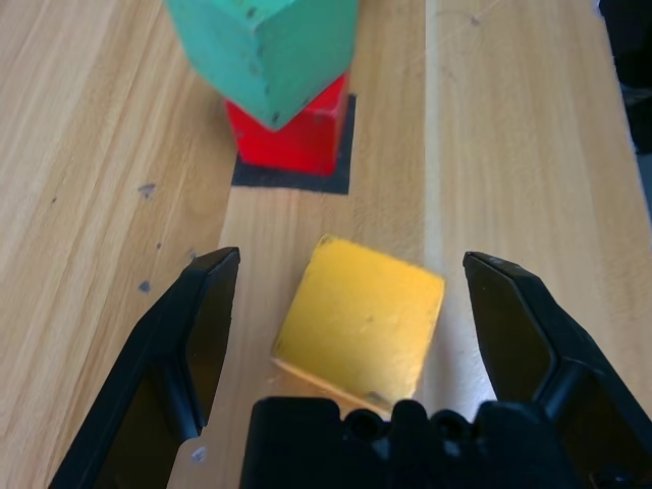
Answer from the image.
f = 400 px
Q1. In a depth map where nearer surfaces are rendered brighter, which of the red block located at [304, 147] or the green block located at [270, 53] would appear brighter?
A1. The green block

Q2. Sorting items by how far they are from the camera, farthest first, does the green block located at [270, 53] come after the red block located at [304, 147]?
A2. Yes

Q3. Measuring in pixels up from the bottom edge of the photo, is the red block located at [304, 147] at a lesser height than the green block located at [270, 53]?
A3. Yes

